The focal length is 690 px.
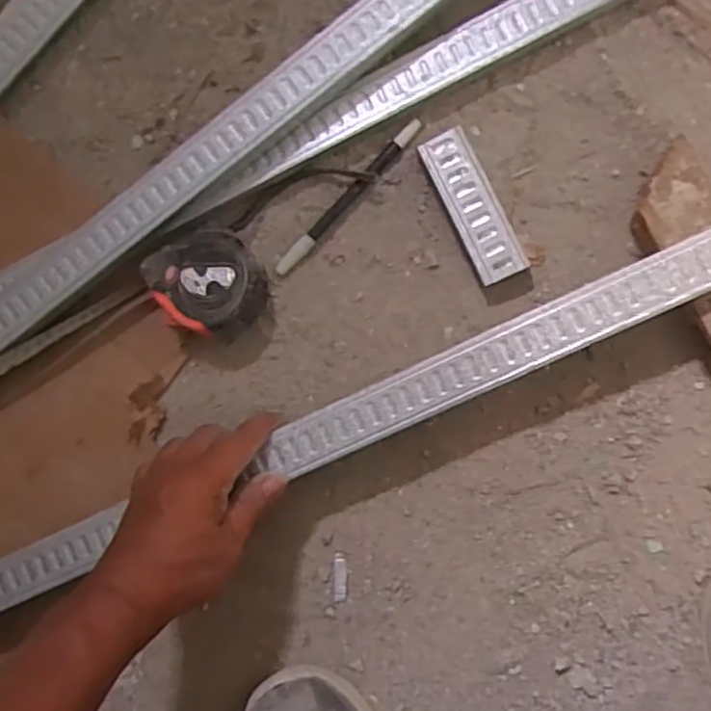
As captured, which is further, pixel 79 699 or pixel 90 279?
pixel 90 279

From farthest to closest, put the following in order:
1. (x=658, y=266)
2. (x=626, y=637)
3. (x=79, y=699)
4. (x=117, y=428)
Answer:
(x=117, y=428) > (x=626, y=637) > (x=658, y=266) > (x=79, y=699)

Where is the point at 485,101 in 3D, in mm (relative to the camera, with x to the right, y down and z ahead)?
(95, -186, 504)

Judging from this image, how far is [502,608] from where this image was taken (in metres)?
0.489

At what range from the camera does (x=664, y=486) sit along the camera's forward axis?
47.8 centimetres

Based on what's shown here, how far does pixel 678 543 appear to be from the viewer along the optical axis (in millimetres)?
475

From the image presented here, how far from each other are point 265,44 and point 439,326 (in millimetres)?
252

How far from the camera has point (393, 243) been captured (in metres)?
0.510

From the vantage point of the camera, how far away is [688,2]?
0.489 meters

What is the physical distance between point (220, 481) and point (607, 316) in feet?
0.863

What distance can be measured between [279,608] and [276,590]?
0.046ft

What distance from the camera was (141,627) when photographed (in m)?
0.370

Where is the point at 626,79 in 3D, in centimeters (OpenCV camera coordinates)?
(19.3, -19.6, 48.9)

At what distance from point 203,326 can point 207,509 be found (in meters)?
0.132

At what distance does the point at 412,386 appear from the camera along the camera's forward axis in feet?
1.480

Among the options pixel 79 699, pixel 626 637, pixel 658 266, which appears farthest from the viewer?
pixel 626 637

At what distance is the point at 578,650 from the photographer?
18.97 inches

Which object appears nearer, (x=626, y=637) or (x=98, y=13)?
(x=626, y=637)

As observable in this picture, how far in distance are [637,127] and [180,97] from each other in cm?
34.1

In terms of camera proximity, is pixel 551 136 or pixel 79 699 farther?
pixel 551 136

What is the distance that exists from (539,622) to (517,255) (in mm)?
258

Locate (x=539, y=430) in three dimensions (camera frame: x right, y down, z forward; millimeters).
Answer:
(131, 53, 490)

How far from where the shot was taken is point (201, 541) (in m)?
0.407
